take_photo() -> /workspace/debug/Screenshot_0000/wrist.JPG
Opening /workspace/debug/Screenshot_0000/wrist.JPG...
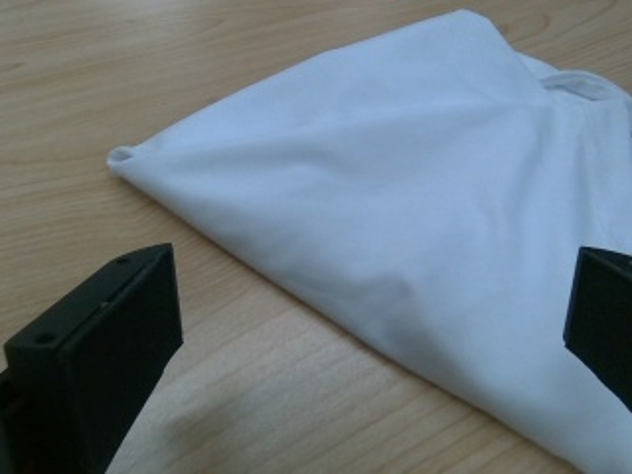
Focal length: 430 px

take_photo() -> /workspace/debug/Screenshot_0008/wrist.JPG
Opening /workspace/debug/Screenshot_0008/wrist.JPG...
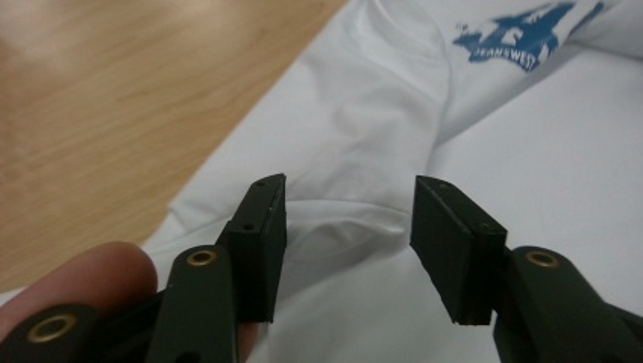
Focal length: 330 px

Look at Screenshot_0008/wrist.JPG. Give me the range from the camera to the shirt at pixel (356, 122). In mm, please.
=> As far as I can tell, the shirt at pixel (356, 122) is 138 millimeters from the camera.
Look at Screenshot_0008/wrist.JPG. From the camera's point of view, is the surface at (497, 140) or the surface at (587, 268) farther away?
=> Of the surface at (587, 268) and the surface at (497, 140), the more distant from the viewpoint is the surface at (497, 140).
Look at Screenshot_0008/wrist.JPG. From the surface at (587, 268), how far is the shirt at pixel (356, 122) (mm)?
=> As the crow flies, the surface at (587, 268) to the shirt at pixel (356, 122) is 98 millimeters.
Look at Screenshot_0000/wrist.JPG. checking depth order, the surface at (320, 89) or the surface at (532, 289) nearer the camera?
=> Depth-wise, of the surface at (320, 89) and the surface at (532, 289), the nearer is the surface at (532, 289).
